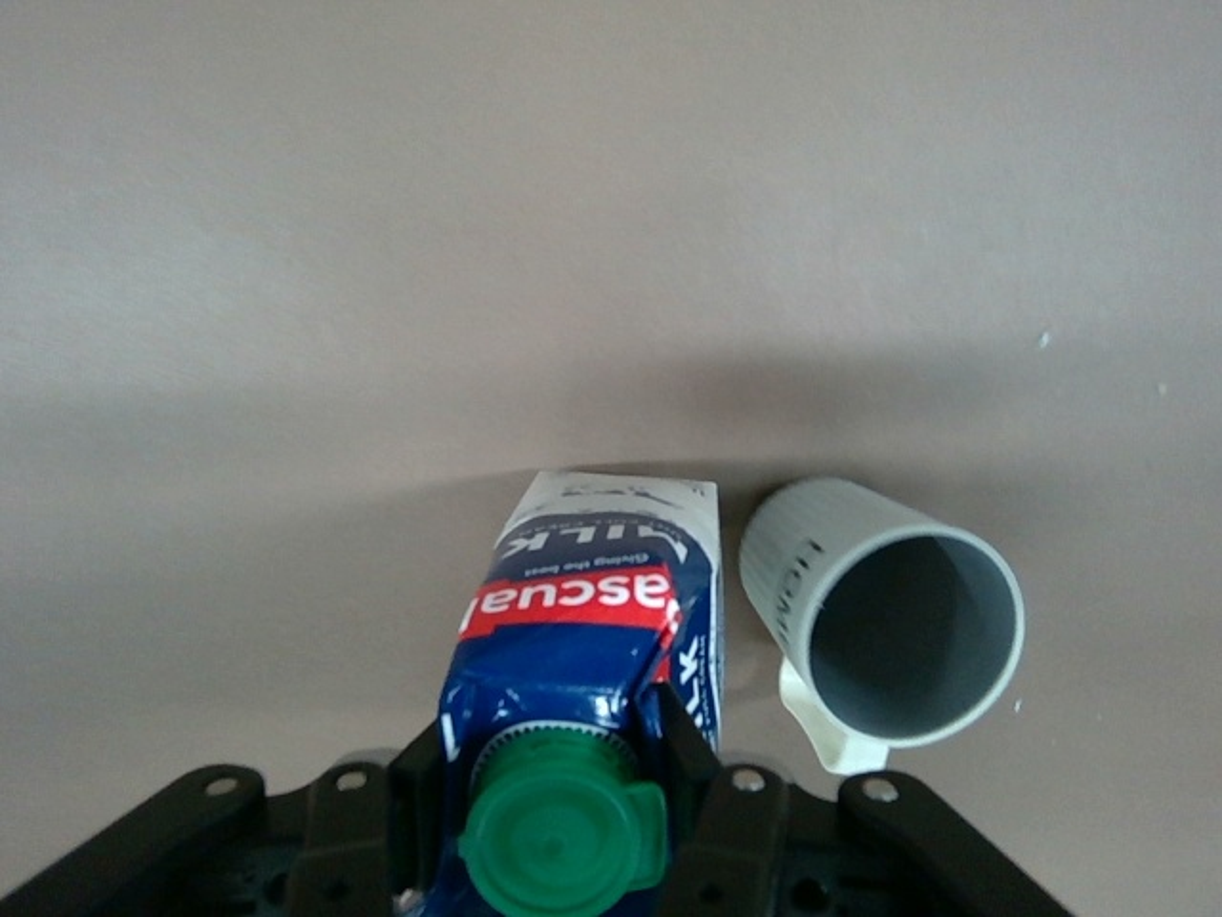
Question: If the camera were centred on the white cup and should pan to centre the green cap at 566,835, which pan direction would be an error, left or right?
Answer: Right

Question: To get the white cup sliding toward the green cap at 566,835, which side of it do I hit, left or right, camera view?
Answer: Right

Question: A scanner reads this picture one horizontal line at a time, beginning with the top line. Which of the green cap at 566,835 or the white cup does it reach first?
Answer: The white cup

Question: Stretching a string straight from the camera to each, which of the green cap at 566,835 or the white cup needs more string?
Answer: The white cup

